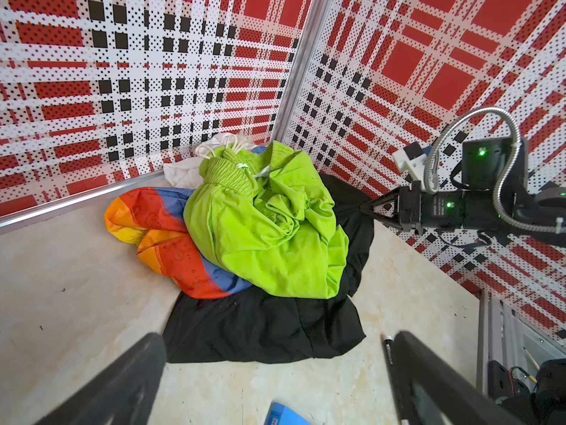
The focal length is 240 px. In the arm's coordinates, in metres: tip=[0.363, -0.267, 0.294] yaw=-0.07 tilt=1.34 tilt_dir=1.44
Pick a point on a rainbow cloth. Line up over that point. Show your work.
Rainbow cloth: pixel (160, 236)
Going straight down, the gripper lands: below the picture
Error right in the picture ≈ -0.126 m
Error up in the picture ≈ 0.218 m
Picture right, in the arm's axes = (cos(yaw), sin(yaw)) = (cos(-0.07), sin(-0.07)) = (0.998, -0.070)
Picture up, in the arm's axes = (-sin(yaw), cos(yaw)) = (0.070, 0.998)
Move = error right · picture right + error up · picture up = -0.126 · (0.998, -0.070) + 0.218 · (0.070, 0.998) = (-0.110, 0.226) m
Target = tip + move = (0.363, -0.267) + (-0.110, 0.226) = (0.253, -0.041) m
Length of the move = √((-0.110)² + 0.226²) = 0.251 m
Lined up before the move (within 0.02 m)? 0.251 ≥ 0.02, so no
